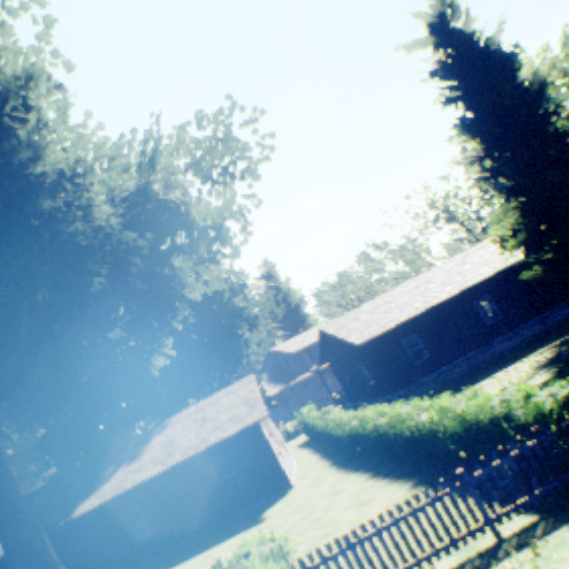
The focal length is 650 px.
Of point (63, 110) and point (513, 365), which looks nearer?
point (63, 110)

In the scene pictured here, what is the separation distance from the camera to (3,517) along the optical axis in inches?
969

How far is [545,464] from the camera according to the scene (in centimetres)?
1323

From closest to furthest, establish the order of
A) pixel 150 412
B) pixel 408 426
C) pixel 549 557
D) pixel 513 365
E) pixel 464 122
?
pixel 549 557 → pixel 408 426 → pixel 513 365 → pixel 464 122 → pixel 150 412

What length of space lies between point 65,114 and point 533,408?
2005 centimetres

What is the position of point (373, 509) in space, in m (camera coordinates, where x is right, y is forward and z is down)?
(2.46, 19.45, 6.62)

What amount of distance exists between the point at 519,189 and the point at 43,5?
1066 inches

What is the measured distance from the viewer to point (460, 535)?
41.5 ft

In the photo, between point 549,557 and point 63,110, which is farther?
point 63,110

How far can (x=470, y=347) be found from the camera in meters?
40.0

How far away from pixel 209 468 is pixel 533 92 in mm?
26966

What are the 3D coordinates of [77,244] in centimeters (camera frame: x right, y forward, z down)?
(-706, 2113, -135)

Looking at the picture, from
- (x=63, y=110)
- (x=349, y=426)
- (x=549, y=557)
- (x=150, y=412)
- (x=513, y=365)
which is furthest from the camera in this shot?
(x=150, y=412)

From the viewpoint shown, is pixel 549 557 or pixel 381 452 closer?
pixel 549 557

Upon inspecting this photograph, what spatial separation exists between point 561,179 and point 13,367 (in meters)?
29.6

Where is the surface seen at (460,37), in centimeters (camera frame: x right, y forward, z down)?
(947, 3875, -1376)

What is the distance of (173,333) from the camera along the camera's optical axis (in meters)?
43.6

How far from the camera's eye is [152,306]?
2831cm

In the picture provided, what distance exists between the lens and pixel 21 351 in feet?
77.4

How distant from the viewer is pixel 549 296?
41397 millimetres

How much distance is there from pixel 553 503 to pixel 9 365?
1894 cm

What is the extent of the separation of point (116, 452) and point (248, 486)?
8.75m

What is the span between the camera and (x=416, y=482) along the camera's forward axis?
66.0 feet
